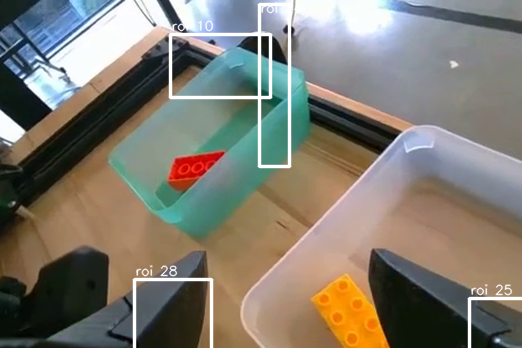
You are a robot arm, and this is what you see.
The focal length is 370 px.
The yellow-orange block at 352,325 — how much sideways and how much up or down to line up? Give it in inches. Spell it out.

right: two inches, down: four inches

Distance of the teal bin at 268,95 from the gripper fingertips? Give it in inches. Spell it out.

thirteen inches

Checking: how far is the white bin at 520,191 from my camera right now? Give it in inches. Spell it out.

nine inches

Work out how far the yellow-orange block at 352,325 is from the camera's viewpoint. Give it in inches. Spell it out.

nine inches

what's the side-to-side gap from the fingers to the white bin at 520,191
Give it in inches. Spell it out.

right: six inches

